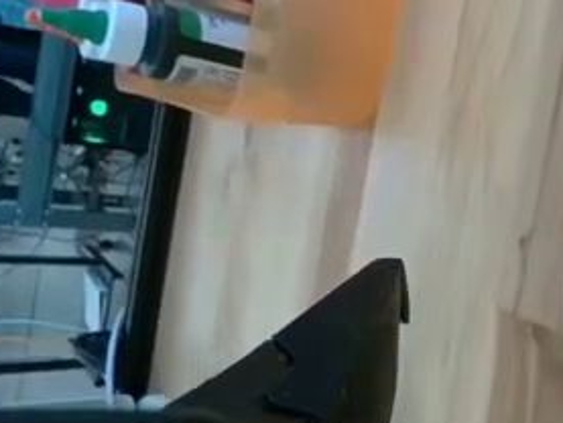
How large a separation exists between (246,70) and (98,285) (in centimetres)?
321.6

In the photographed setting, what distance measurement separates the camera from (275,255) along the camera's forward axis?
36.0cm

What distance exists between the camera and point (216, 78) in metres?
0.315

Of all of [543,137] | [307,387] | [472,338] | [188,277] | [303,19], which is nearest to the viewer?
[307,387]

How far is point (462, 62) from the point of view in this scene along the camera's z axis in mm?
237

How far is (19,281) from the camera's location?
3.461m

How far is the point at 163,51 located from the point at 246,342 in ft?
0.548

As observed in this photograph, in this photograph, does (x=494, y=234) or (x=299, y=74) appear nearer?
(x=494, y=234)

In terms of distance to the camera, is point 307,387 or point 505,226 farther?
point 505,226

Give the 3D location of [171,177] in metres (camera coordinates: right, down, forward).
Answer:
(-0.074, -0.024, 0.491)

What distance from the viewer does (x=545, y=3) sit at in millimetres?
202

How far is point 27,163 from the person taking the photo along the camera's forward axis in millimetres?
2742

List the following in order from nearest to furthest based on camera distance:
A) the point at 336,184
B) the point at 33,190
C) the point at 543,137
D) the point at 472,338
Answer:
the point at 543,137 < the point at 472,338 < the point at 336,184 < the point at 33,190

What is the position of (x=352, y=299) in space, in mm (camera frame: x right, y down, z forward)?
(10, 12, 88)

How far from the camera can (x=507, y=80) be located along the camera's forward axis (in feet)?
0.709

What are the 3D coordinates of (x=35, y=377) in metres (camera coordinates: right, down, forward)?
(-1.197, 0.826, 3.694)

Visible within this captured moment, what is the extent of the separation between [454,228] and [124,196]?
310.5 centimetres

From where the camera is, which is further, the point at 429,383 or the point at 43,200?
the point at 43,200

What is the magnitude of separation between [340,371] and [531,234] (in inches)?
6.02

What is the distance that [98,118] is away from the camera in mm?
2730

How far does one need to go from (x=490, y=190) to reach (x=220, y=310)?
23.5 centimetres

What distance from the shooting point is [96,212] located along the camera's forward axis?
310.8cm

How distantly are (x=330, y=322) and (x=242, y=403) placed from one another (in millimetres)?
20
